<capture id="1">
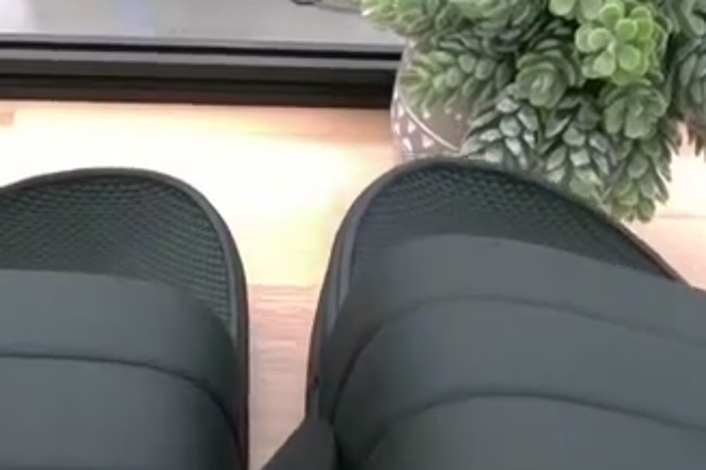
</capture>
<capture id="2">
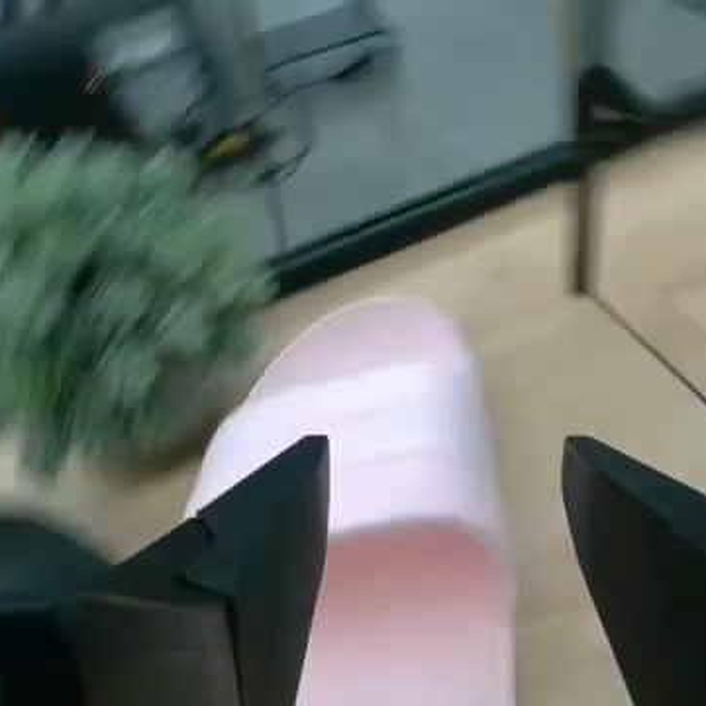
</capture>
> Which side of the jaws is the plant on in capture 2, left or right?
left
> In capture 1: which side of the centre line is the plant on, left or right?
right
